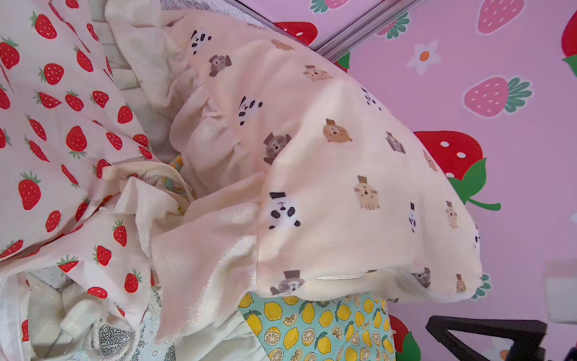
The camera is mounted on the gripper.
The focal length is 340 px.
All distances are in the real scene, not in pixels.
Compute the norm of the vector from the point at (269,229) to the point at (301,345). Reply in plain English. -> The point at (301,345) lies at a distance from the point at (269,229) of about 195 mm.
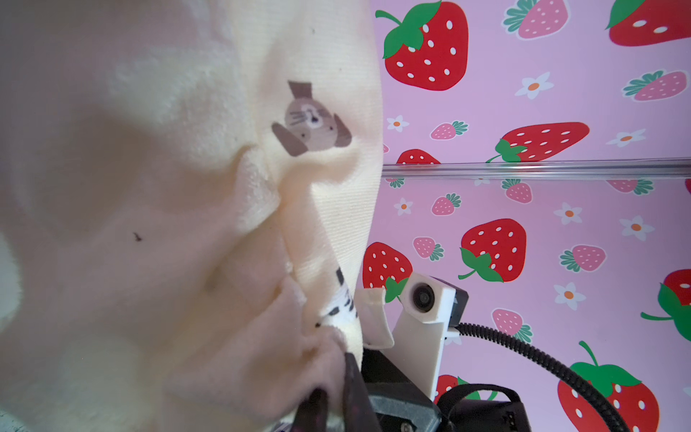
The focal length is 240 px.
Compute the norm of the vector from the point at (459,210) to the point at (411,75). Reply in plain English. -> The point at (411,75) lies at a distance from the point at (459,210) of about 411 mm.
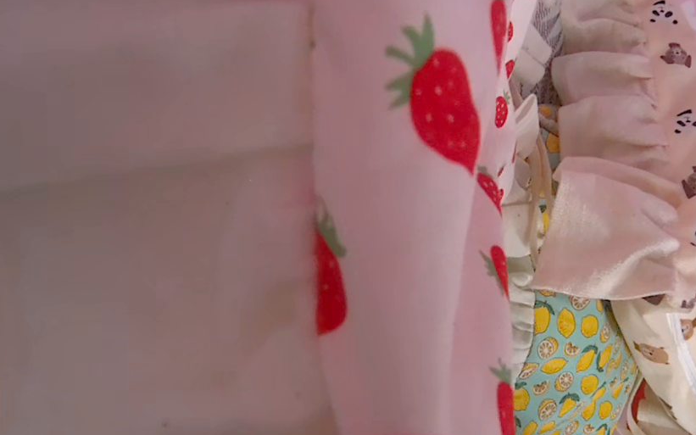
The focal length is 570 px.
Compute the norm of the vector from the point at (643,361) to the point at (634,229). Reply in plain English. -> The point at (634,229) lies at a distance from the point at (643,361) of about 145 mm.
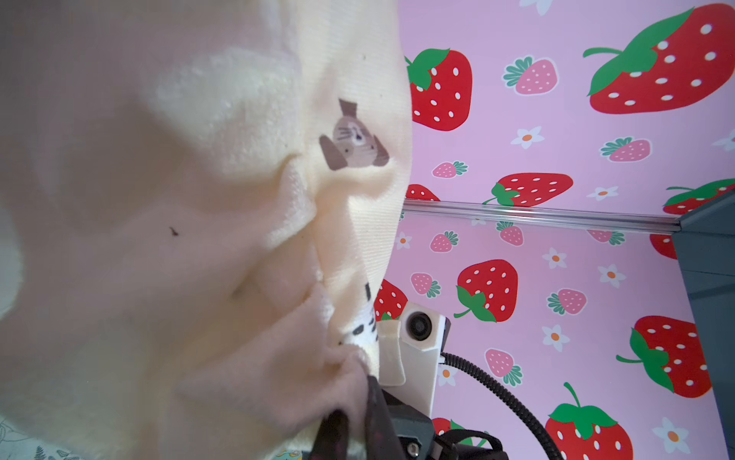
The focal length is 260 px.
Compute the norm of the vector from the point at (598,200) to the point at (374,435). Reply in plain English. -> The point at (374,435) lies at a distance from the point at (598,200) of about 891 mm.
